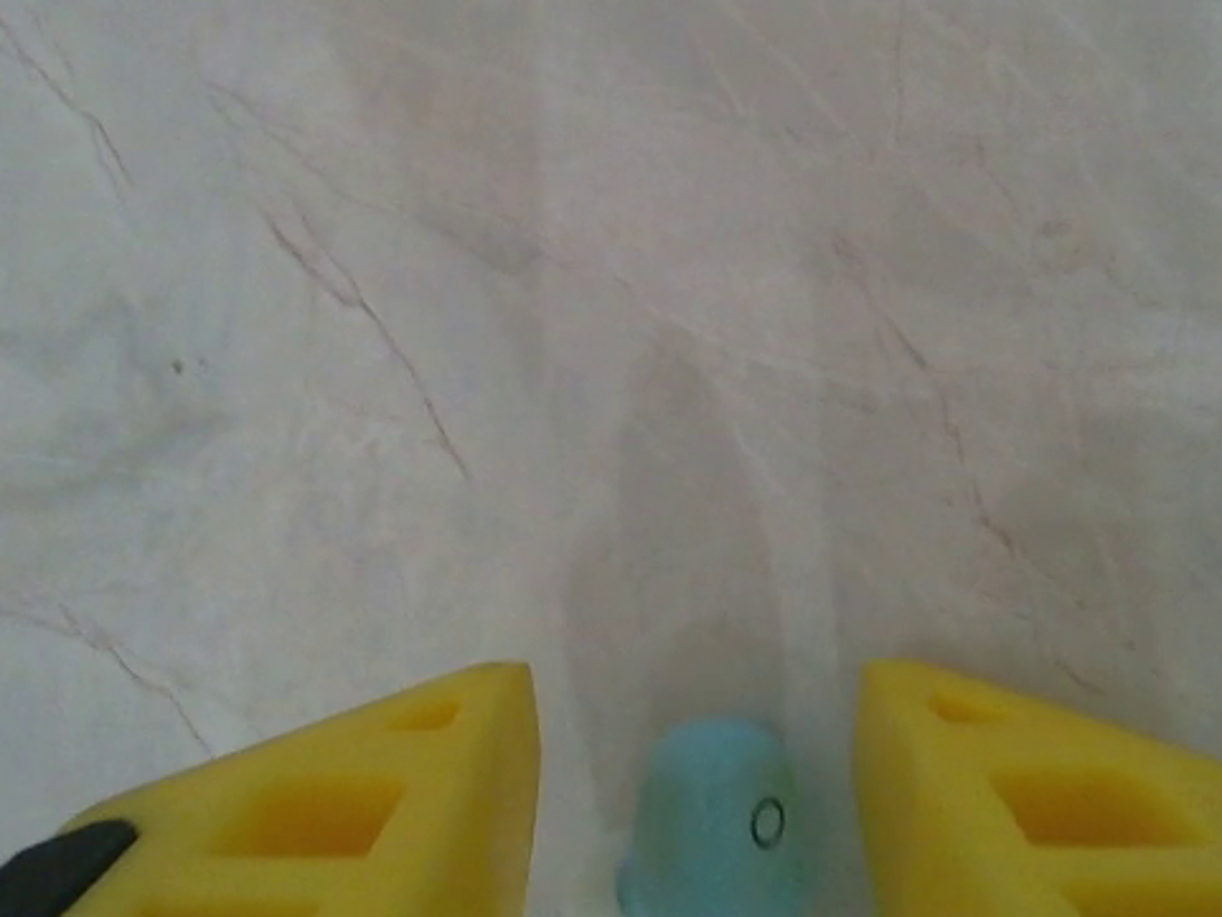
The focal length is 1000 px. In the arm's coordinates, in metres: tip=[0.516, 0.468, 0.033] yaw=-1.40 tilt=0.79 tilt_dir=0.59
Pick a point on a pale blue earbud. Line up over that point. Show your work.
Pale blue earbud: pixel (720, 854)
Spot straight below the gripper: (700, 710)
Gap right in the image ~ 0.004 m
Gap up in the image ~ -0.012 m
Image right, in the arm's axes = (cos(yaw), sin(yaw)) = (cos(-1.40), sin(-1.40)) = (0.170, -0.985)
Image up, in the arm's axes = (-sin(yaw), cos(yaw)) = (0.985, 0.170)
Move = gap right * image right + gap up * image up = 0.004 * (0.170, -0.985) + (-0.012) * (0.985, 0.170) = (-0.011, -0.006) m
Target = tip + move = (0.516, 0.468) + (-0.011, -0.006) = (0.505, 0.462) m
Distance to move = sqrt((-0.011)**2 + (-0.006)**2) = 0.013 m
Lined up before the move (within 0.02 m)? 0.013 < 0.02, so yes
